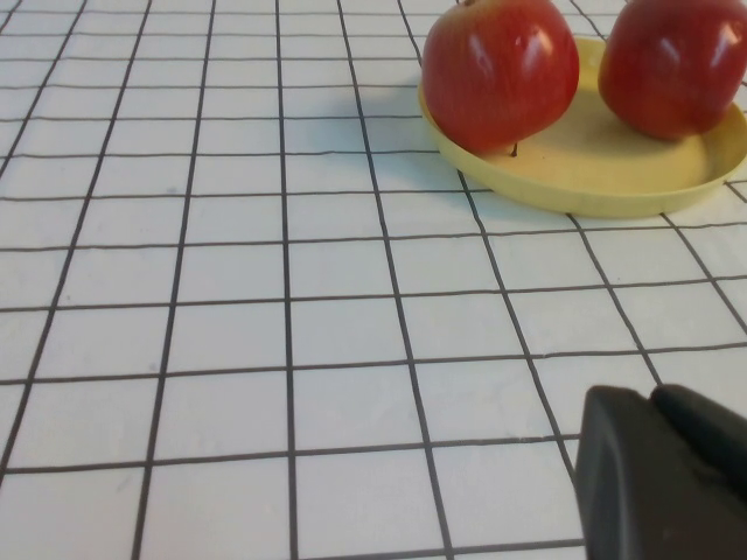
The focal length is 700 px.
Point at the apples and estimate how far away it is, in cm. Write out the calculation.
Pixel: (501, 72)
Edges: (421, 78), (578, 78)
Span in the image = 578 - 421 = 157 px
Real span: about 7.9 cm
Depth = focal length * real span / span in the image = 700 * 7.9 / 157 = 35.2 cm
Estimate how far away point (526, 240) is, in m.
0.339
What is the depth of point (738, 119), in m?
0.392
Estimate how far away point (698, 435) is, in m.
0.093
